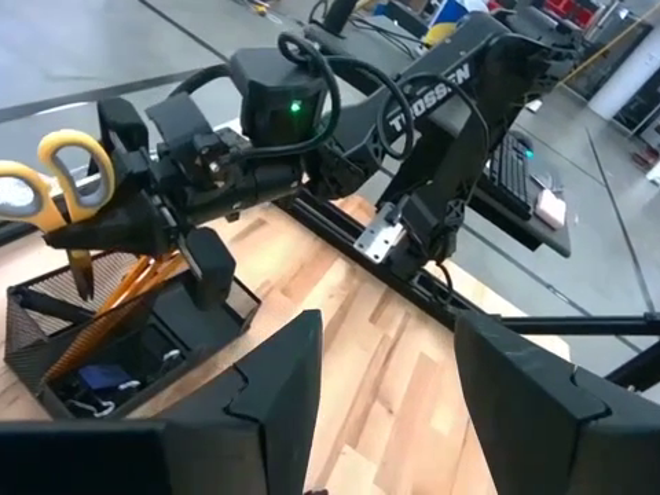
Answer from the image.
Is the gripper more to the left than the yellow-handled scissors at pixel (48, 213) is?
No
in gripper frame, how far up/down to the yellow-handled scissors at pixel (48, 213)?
2.1 centimeters down
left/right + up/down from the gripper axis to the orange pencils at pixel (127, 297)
20.1 centimeters to the left; 11.0 centimeters down
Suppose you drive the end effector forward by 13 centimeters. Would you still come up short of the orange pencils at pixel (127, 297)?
Yes
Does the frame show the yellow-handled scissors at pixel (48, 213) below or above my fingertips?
Above
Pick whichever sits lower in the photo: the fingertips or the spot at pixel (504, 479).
The spot at pixel (504, 479)
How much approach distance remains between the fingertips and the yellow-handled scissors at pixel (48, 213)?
Approx. 18.5 centimeters
